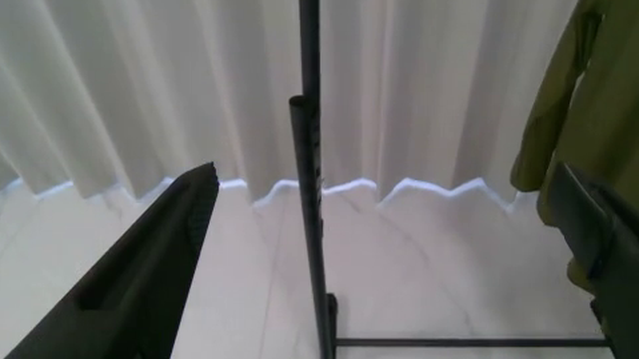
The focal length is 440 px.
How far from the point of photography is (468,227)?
132.2 centimetres

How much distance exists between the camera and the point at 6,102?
126.7cm

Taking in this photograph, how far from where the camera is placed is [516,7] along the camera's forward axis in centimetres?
100.9

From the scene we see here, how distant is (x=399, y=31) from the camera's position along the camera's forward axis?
1.072 meters

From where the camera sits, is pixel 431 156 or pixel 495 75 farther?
pixel 431 156

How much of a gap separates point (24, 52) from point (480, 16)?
116.5 centimetres

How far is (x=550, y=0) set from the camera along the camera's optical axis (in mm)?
987

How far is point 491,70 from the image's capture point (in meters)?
1.126

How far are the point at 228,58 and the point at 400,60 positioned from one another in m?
0.450

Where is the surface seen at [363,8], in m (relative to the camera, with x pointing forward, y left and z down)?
(1.058, -0.109, -0.419)

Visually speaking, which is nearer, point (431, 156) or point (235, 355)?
point (235, 355)

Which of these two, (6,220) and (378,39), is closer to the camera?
(378,39)

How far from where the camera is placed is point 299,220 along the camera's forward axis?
1375 millimetres

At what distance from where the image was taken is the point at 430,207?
1397 mm

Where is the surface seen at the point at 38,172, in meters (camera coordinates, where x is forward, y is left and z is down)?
(1.443, 0.910, -0.020)

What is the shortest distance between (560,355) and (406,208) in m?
0.602

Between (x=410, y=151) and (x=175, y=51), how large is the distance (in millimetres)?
734

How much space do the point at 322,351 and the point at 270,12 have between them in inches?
32.01

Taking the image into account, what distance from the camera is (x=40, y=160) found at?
1.414 metres

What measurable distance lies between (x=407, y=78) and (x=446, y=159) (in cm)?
32.4

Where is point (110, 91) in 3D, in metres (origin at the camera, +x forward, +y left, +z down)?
(1.232, 0.580, -0.244)
